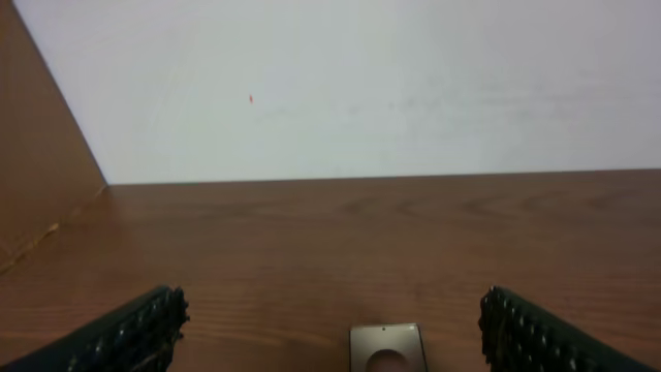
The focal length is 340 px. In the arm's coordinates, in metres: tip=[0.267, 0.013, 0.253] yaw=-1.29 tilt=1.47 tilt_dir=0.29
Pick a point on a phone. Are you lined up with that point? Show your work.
Phone: pixel (387, 349)
Spot straight below the gripper: below the image
Error right in the image ~ 0.040 m
Error up in the image ~ 0.142 m
Image right, in the arm's axes = (cos(yaw), sin(yaw)) = (cos(-1.29), sin(-1.29)) = (0.277, -0.961)
Image up, in the arm's axes = (-sin(yaw), cos(yaw)) = (0.961, 0.277)
Move = error right * image right + error up * image up = 0.040 * (0.277, -0.961) + 0.142 * (0.961, 0.277) = (0.148, 0.001) m
Target = tip + move = (0.267, 0.013) + (0.148, 0.001) = (0.415, 0.014) m
Distance to move = sqrt(0.148**2 + 0.001**2) = 0.148 m
Lined up (within 0.02 m)? 0.148 >= 0.02, so no
